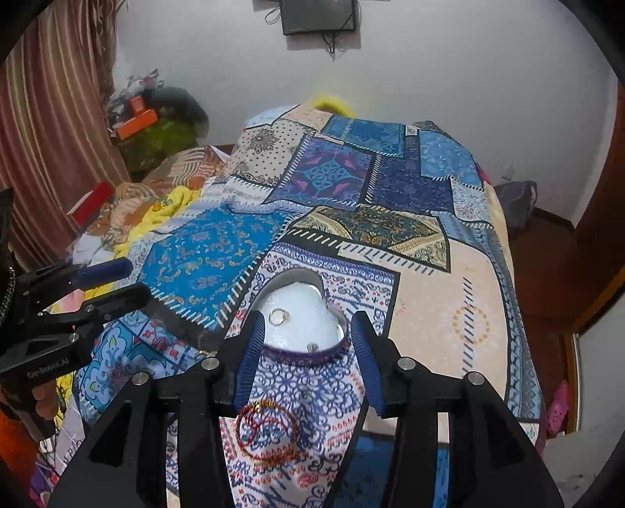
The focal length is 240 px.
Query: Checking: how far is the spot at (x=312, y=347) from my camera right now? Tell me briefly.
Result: 20.4 centimetres, roughly.
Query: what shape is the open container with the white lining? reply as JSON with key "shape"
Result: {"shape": "heart"}
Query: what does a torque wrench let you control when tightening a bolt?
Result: the torque applied
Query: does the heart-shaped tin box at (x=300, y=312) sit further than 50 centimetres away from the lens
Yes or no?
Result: no
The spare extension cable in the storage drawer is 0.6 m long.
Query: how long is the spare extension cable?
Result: 0.6 m
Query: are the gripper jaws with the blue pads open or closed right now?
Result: open
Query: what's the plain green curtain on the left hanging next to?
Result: curtain is striped, not plain green; it's by the white wall
